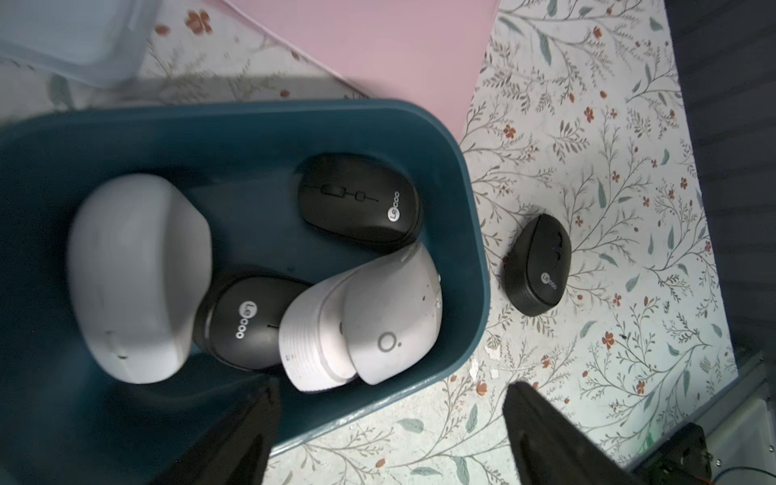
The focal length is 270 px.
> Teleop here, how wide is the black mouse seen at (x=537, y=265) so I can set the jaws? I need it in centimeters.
6.0 centimeters
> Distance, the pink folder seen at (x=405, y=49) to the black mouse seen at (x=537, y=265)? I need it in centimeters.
21.4 centimeters
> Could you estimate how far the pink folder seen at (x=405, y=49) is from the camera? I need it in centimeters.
24.0 centimeters
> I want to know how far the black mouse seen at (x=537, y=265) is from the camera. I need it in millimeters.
243 millimeters
